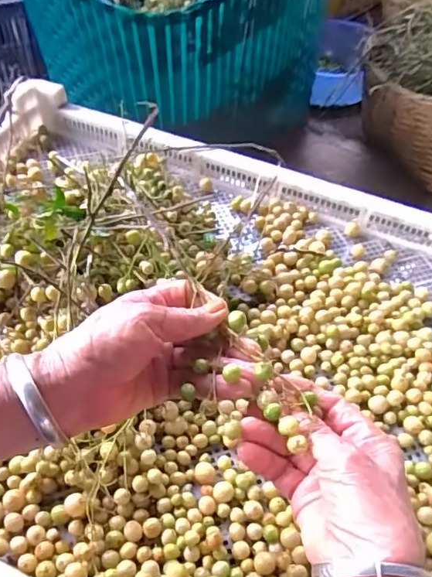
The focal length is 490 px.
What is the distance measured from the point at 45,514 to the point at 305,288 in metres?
0.366

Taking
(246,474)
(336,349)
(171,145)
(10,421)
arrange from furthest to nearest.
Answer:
(171,145) > (336,349) > (246,474) > (10,421)

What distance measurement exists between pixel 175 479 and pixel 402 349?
27.7cm

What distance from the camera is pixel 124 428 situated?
40.0cm

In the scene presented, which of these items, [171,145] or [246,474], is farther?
[171,145]

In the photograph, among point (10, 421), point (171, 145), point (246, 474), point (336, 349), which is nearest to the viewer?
point (10, 421)

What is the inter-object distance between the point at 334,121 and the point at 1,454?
4.203 ft

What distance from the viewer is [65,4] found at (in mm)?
797

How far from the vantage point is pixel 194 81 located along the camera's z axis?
2.771 feet

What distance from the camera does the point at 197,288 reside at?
0.346m

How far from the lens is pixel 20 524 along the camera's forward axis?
369mm

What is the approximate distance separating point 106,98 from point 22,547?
740mm

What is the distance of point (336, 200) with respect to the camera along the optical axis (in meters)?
0.653

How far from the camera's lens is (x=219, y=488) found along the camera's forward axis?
0.401 metres

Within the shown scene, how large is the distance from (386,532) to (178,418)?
0.801ft

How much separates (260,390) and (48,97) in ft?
1.997

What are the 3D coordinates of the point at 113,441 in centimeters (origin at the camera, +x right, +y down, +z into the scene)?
(-8.8, 13.4, 39.2)

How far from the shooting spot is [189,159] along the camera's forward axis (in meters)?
0.705

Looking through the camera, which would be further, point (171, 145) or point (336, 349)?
point (171, 145)

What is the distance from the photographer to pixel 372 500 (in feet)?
0.795

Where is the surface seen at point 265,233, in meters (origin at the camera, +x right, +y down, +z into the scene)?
(0.060, -0.055, 0.640)

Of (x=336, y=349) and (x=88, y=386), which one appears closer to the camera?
(x=88, y=386)

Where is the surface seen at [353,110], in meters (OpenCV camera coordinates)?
(0.347, -0.421, 1.383)
